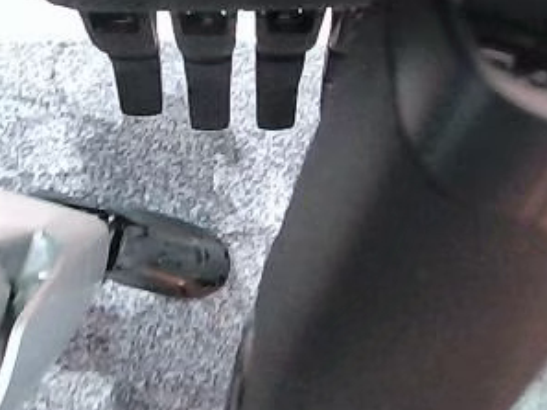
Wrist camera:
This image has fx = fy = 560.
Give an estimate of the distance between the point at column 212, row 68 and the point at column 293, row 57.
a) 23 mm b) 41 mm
a)
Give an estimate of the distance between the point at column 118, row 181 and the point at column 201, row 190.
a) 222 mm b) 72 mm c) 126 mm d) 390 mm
b)
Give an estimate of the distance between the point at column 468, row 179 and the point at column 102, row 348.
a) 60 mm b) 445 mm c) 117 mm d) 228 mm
b)
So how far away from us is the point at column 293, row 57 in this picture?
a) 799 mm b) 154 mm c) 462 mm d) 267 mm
b)
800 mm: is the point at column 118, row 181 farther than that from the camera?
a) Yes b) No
b)
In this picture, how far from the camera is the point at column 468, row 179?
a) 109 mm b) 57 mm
b)
